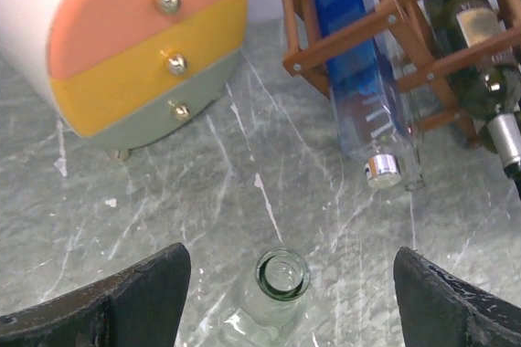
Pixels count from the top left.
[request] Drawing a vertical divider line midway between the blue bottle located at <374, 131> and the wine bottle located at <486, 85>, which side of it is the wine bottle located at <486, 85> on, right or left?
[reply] Right
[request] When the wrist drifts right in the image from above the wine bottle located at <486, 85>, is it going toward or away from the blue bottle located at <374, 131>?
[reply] Away from
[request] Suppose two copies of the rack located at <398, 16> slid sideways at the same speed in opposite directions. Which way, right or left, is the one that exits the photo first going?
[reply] Right
